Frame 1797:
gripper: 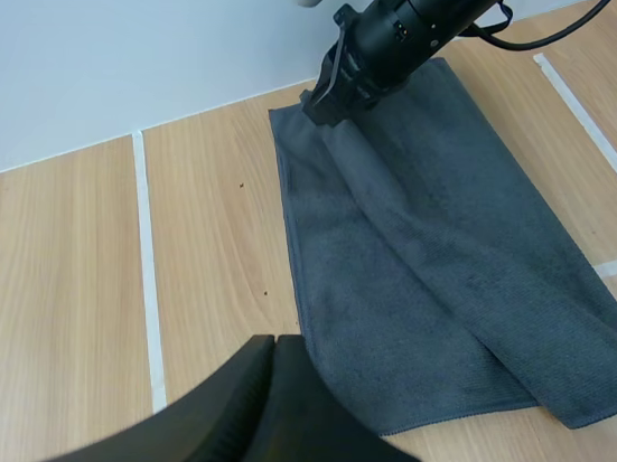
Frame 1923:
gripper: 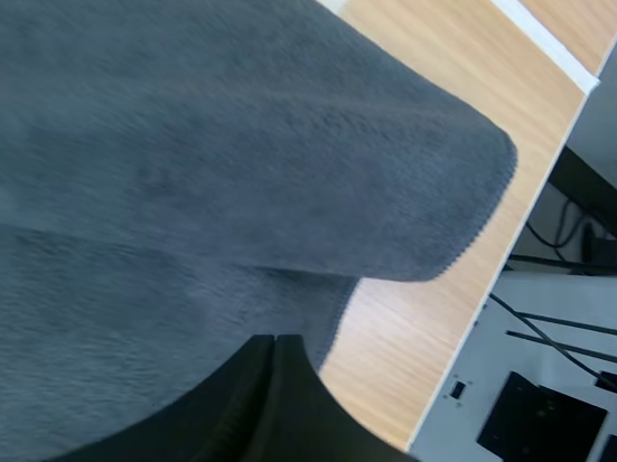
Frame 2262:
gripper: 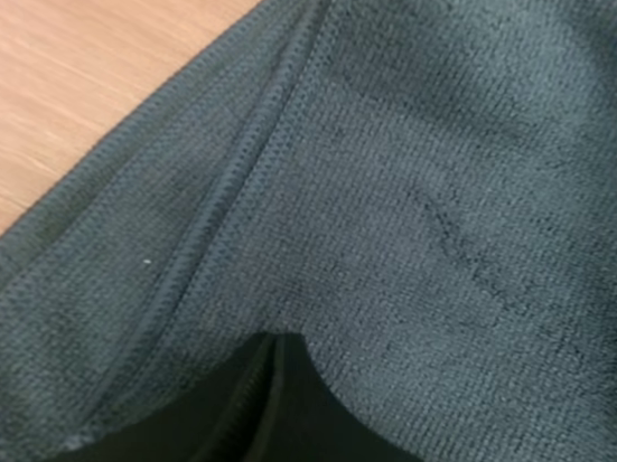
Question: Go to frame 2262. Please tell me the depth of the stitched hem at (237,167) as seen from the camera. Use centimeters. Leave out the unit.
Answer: 12.0

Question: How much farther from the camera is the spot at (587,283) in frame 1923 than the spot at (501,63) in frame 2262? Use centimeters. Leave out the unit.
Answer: 54.7

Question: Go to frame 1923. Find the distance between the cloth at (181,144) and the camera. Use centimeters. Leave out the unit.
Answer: 13.8

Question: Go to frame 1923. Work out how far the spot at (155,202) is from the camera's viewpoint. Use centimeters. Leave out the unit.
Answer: 14.0

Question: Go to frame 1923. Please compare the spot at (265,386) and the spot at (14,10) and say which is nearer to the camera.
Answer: spot at (265,386)

